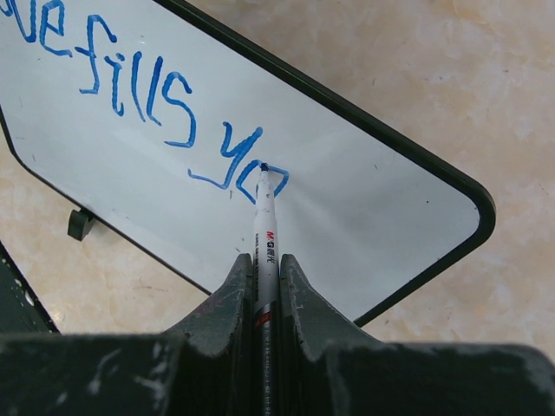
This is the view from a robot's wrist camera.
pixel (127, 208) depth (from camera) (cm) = 28
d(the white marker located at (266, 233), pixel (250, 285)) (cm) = 5
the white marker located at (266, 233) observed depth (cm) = 15
